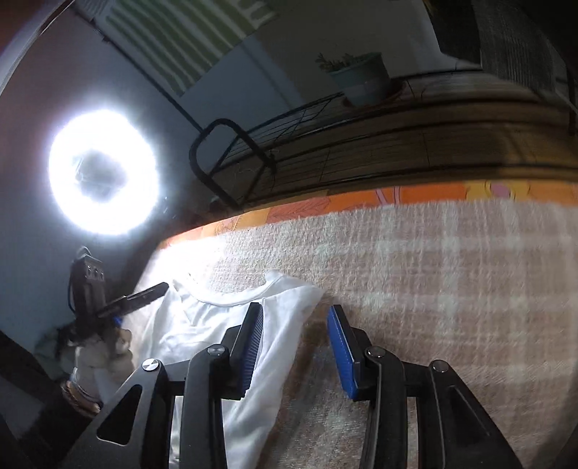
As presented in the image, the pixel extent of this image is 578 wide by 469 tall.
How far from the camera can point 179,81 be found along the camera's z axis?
1.610 ft

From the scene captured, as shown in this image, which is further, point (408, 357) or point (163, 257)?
point (163, 257)

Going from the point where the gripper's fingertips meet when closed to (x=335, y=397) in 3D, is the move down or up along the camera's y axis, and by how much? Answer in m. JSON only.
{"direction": "down", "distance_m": 0.051}

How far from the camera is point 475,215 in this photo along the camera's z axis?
10.3cm

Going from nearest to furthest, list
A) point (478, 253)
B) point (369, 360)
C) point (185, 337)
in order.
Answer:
point (369, 360)
point (478, 253)
point (185, 337)

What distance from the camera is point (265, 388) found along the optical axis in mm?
114

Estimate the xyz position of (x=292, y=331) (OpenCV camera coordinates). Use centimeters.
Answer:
(0.2, 5.3, 12.9)

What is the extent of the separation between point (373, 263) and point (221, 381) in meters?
0.113

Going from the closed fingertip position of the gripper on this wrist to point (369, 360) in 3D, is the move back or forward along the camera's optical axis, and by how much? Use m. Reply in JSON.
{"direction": "back", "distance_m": 0.059}

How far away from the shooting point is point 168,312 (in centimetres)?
24.0

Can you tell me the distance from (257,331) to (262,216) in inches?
6.47

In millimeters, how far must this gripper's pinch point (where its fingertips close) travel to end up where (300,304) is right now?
9

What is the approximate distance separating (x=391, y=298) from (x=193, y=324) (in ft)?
0.605

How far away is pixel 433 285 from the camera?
0.345 feet

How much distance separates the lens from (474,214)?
10.4cm

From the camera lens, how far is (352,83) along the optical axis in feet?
1.308

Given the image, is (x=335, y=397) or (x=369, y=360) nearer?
(x=369, y=360)

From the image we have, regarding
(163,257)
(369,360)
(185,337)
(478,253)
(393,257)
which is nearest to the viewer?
(369,360)

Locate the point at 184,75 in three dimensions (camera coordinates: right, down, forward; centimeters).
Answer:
(-31.9, -52.1, 46.9)

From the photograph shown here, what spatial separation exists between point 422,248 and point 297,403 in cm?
12.5

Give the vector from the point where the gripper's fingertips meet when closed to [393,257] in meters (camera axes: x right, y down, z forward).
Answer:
(0.066, -0.029, 0.001)

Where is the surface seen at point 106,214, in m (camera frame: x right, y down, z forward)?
(-0.385, -0.066, 0.346)

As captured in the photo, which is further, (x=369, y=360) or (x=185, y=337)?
(x=185, y=337)

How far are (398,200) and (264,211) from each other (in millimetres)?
149

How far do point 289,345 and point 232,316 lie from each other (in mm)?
72

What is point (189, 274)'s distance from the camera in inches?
10.98

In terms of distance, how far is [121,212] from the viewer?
36.3 centimetres
